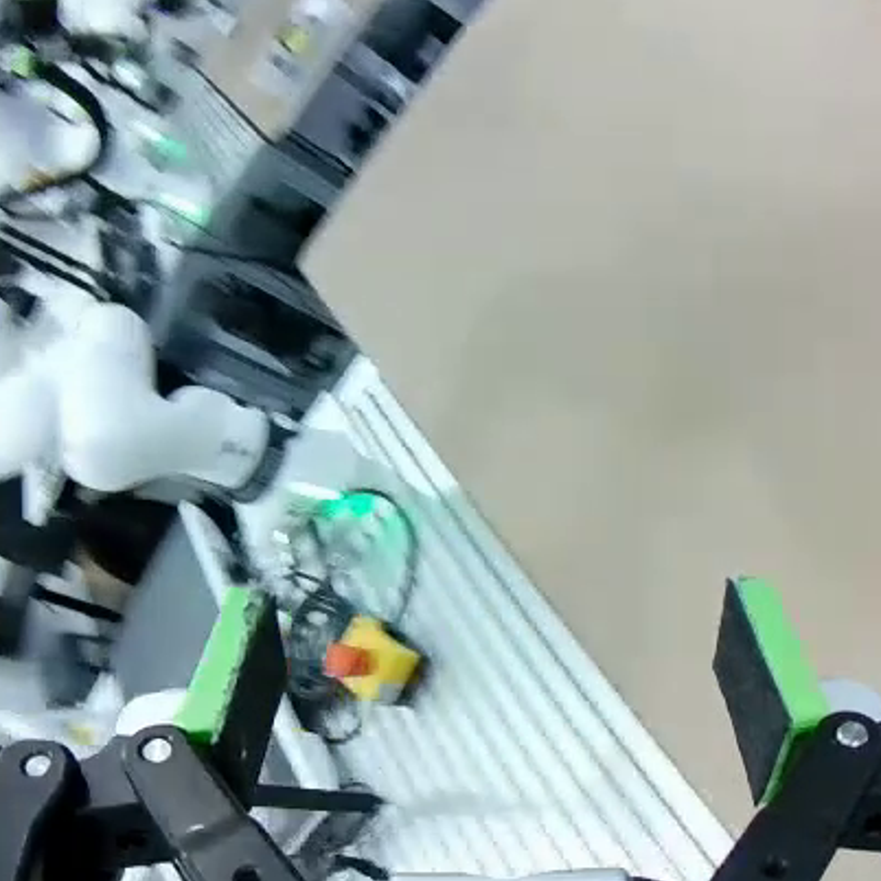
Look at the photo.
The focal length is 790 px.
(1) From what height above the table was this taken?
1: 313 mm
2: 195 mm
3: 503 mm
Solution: 3
